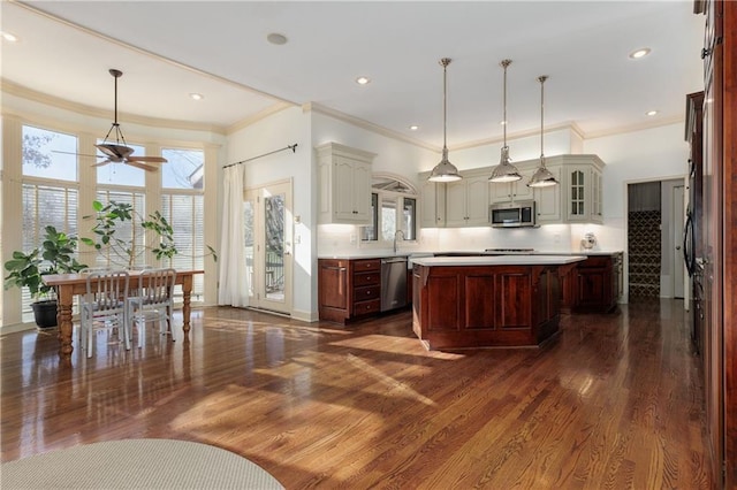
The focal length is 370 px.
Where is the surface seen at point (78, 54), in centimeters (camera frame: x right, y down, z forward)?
(-319, -210, 412)

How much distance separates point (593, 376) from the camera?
306 cm

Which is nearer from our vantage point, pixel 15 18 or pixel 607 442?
pixel 607 442

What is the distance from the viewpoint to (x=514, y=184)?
6520 mm

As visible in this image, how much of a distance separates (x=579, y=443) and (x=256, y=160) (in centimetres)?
571

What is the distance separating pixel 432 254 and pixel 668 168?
3976mm

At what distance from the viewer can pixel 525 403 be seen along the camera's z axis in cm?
259

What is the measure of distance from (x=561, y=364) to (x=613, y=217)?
4.15 m

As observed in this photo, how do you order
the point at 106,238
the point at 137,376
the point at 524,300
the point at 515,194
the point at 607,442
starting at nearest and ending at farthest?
the point at 607,442 → the point at 137,376 → the point at 524,300 → the point at 106,238 → the point at 515,194

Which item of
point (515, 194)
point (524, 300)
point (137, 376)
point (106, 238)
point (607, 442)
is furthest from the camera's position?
point (515, 194)

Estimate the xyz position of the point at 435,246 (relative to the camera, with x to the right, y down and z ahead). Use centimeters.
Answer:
(139, 4, 772)

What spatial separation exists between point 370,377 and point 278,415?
0.89 m

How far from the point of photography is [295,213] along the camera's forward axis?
5.45 m

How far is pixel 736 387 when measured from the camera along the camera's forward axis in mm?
1438

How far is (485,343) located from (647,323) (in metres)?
2.64

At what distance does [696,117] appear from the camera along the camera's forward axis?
3.28 metres

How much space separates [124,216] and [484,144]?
20.3ft

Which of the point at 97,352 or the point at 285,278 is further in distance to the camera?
the point at 285,278

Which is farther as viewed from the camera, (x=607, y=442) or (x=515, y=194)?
(x=515, y=194)

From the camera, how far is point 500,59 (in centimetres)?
397

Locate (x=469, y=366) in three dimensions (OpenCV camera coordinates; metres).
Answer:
(0.91, 1.09, 3.37)

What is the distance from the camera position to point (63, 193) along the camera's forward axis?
17.8 feet

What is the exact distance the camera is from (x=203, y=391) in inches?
112
